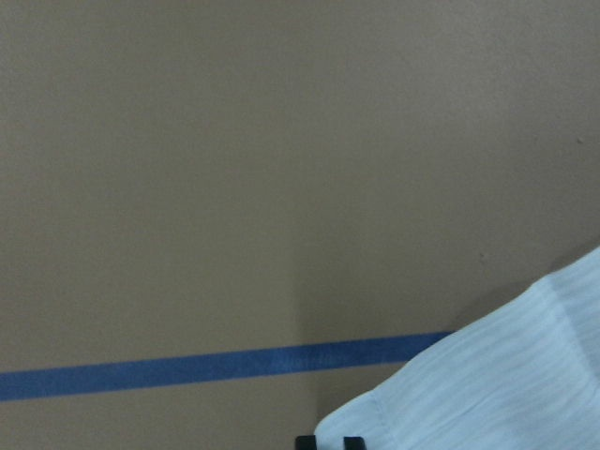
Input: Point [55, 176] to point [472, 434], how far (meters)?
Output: Around 0.191 meters, point to point.
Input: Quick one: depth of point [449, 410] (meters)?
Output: 0.169 meters.
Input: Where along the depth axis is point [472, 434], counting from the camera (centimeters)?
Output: 16.8 centimeters from the camera.
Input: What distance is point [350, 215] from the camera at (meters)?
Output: Close to 0.180 meters.
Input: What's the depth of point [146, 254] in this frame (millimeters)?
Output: 170 millimeters, roughly.
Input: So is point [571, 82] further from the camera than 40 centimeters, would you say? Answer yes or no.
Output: No
